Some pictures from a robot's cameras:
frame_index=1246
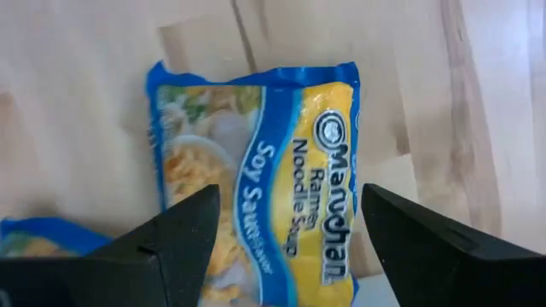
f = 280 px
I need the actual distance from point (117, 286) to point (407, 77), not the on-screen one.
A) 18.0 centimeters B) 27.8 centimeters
A
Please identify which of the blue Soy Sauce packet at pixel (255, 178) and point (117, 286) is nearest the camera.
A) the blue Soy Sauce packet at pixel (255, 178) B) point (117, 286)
B
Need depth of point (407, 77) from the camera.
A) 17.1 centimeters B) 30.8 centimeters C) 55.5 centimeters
A
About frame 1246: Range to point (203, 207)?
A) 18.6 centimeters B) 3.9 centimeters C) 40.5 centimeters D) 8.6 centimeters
D
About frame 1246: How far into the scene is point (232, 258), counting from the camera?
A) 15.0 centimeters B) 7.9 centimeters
A
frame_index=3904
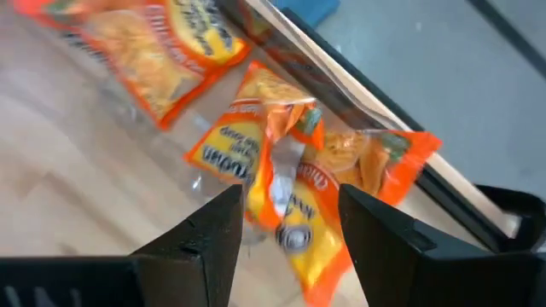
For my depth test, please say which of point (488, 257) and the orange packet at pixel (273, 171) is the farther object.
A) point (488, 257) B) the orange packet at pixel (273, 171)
B
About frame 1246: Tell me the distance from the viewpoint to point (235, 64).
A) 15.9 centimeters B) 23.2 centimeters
A
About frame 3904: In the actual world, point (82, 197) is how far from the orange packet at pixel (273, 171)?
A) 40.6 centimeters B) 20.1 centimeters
B
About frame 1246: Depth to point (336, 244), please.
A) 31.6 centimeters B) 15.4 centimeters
B
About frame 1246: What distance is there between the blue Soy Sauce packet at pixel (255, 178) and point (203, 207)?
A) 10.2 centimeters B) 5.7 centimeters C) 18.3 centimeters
B
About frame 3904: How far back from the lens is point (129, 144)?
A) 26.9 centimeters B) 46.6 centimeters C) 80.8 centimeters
A
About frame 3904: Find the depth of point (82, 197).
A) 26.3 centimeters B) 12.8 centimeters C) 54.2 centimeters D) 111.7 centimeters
A
